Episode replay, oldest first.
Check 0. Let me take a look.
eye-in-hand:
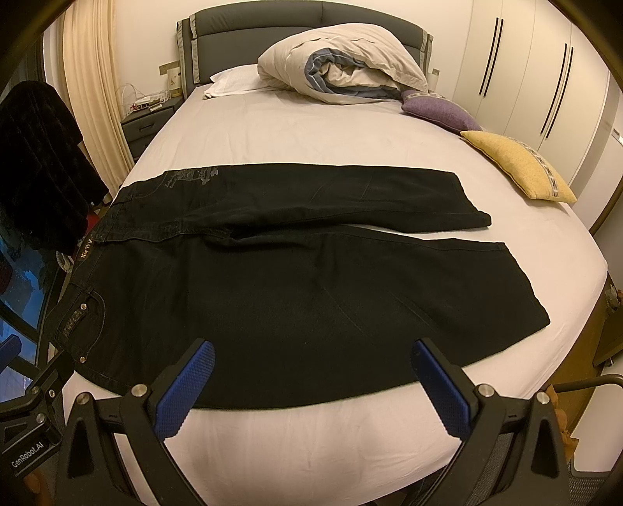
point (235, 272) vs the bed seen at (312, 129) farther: the bed seen at (312, 129)
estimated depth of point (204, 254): 28 centimetres
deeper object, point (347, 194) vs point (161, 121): point (161, 121)
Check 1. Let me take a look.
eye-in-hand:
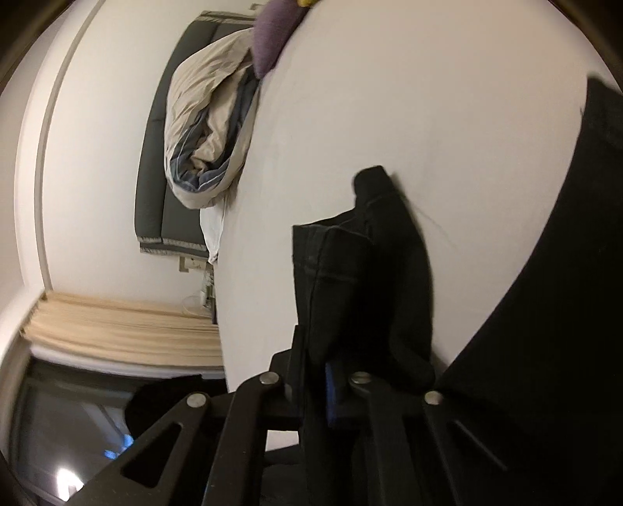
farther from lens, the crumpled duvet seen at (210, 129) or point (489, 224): the crumpled duvet seen at (210, 129)
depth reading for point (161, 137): 125 centimetres
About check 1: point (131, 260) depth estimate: 160 centimetres
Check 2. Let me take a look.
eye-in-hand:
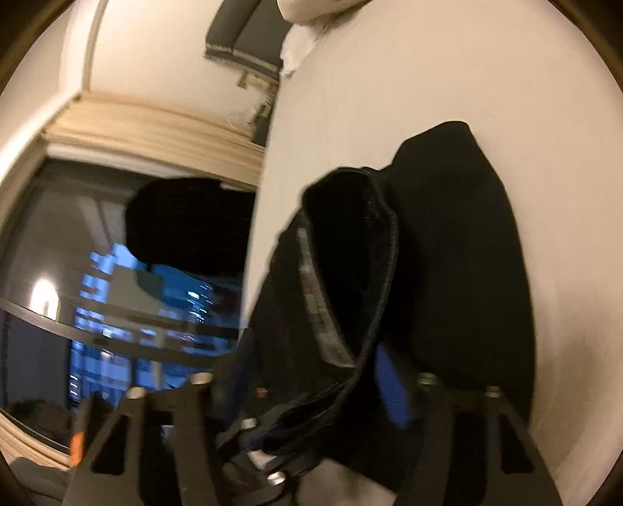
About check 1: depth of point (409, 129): 14 centimetres
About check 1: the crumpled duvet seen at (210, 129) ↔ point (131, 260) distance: 151 centimetres
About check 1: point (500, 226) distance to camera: 9 centimetres
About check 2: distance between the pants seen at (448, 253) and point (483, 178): 5 centimetres
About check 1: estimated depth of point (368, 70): 17 centimetres
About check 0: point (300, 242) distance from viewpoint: 30 centimetres
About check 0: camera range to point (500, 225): 38 centimetres
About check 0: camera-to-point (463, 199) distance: 40 centimetres
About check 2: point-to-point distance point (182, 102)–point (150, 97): 32 centimetres
